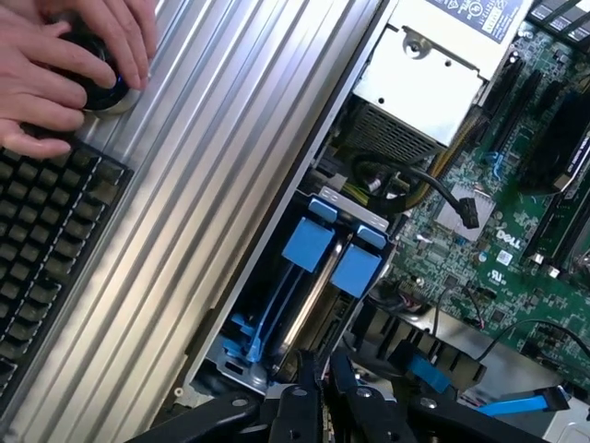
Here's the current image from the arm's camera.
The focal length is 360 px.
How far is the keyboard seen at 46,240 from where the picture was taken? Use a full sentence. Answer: The distance between the lens and the keyboard seen at 46,240 is 32.5 cm.
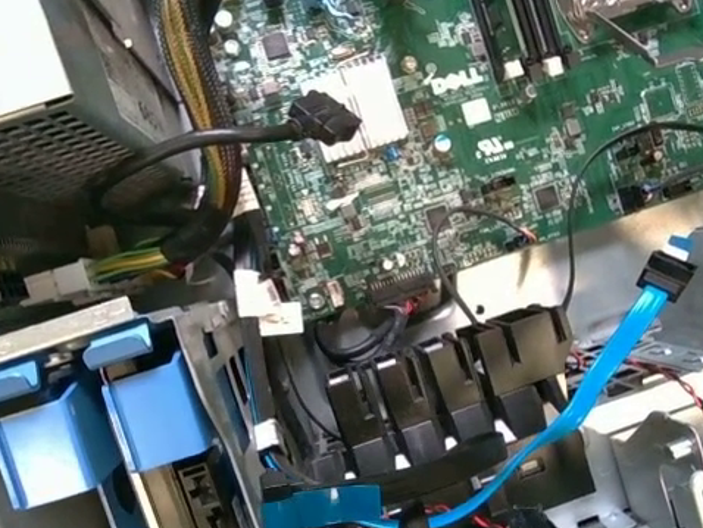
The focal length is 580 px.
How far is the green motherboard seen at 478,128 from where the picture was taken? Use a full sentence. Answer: The distance between the lens and the green motherboard seen at 478,128 is 30.3 cm.
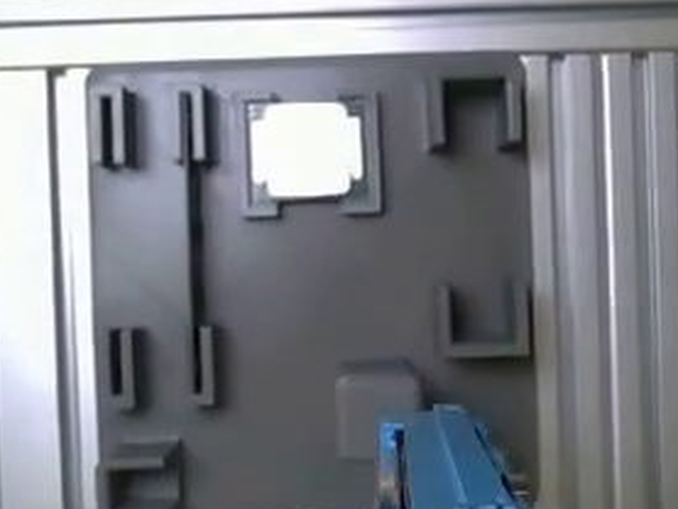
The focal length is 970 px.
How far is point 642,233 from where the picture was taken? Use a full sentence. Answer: The distance between the lens and point 642,233 is 46.1 cm.
